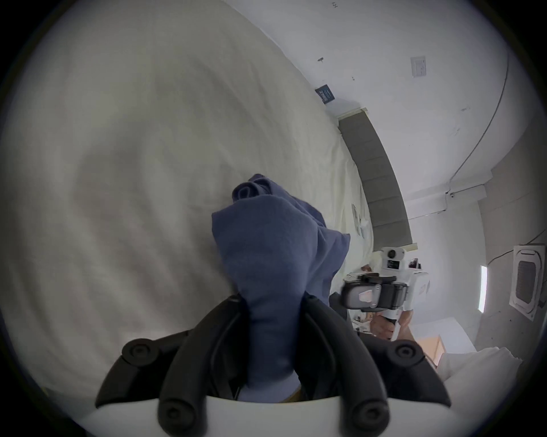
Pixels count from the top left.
Out of point (327,151) and point (302,117), closest to the camera is point (302,117).
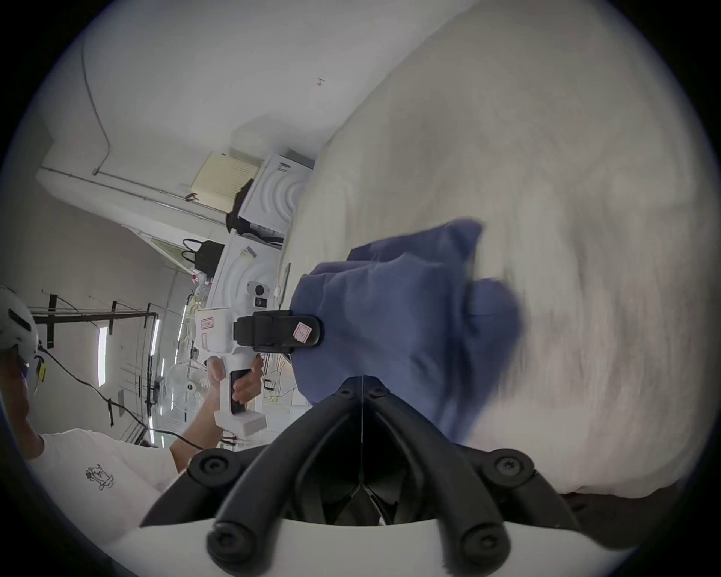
Out of point (278,212) and point (489,428), closest to the camera is point (489,428).
